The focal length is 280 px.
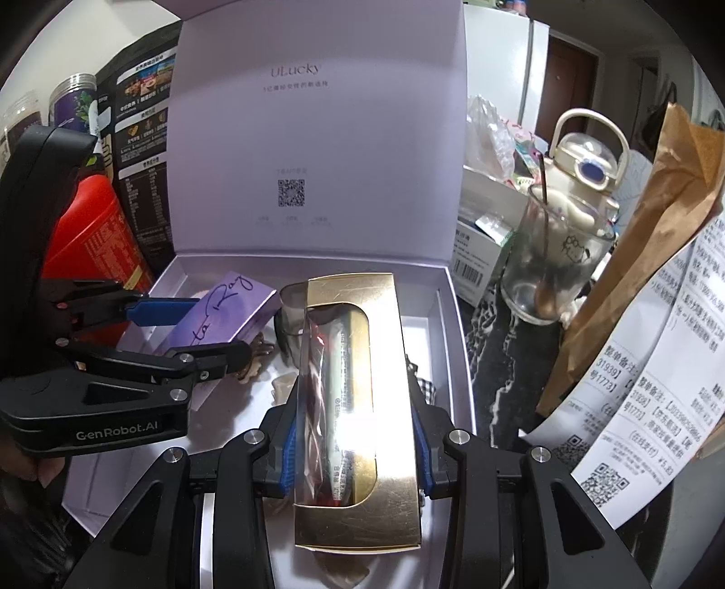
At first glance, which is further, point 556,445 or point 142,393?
point 556,445

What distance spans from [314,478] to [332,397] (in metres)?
0.03

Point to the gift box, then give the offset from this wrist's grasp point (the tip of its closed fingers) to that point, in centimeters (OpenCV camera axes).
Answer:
(453, 317), offset (5.8, -3.1, 3.3)

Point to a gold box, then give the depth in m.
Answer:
(399, 385), 0.088 m

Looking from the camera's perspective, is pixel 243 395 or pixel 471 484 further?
pixel 243 395

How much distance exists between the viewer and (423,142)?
14.7cm

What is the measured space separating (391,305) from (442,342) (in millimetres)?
88

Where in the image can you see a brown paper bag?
[635, 254]

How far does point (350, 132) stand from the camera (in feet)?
0.49

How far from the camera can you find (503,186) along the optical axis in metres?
0.18

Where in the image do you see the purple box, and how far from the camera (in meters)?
[227,313], 0.158 meters

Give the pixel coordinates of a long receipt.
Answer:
(657, 385)

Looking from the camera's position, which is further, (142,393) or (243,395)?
(243,395)

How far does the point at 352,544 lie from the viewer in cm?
6.0

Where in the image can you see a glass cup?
(553, 267)

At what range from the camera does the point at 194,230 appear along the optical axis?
18.8cm

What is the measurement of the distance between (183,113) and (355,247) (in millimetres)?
175

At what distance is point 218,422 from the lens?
0.535 feet

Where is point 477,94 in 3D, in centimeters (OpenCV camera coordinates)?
(32.2, -57.8, 53.0)

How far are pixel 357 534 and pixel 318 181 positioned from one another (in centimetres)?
18.2

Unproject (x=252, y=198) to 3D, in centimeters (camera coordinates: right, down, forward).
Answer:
(-7.3, -7.7, 17.3)

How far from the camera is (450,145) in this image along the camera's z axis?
0.15m

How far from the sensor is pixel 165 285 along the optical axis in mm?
187
